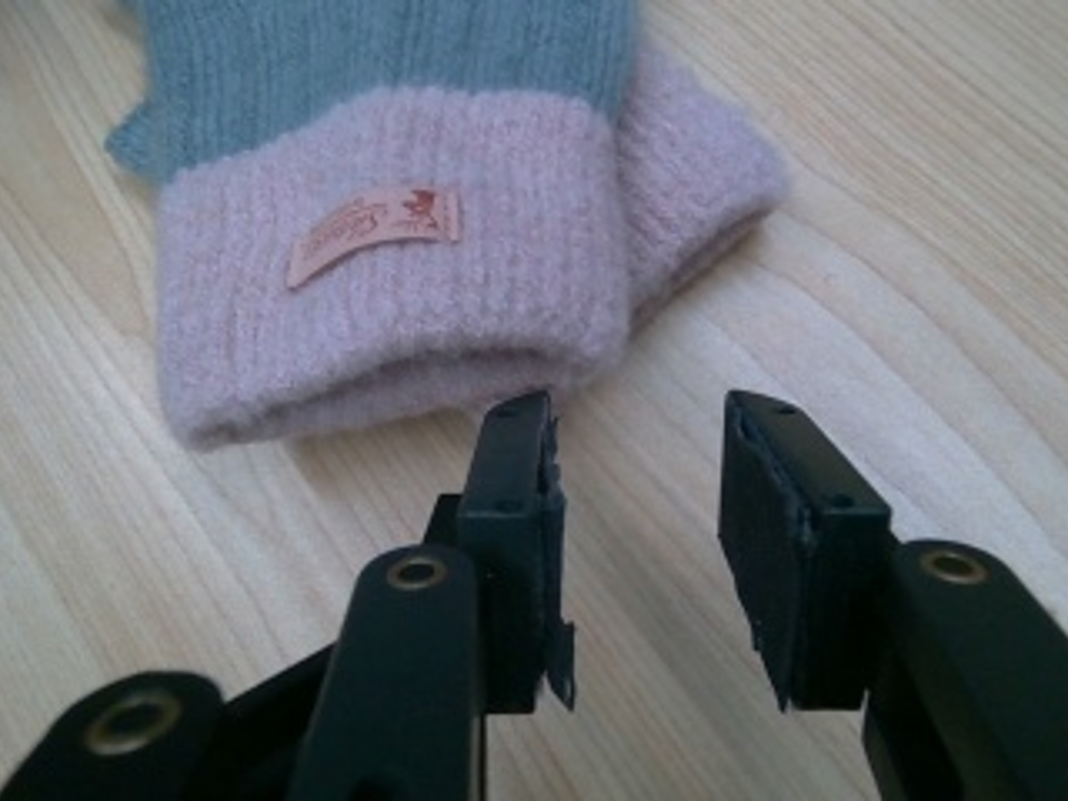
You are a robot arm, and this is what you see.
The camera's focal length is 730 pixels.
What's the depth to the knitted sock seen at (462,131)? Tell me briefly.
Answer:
Roughly 12.8 centimeters.
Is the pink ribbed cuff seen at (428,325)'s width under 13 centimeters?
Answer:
yes
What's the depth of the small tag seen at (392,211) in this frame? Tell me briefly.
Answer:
Maybe 11.8 centimeters.
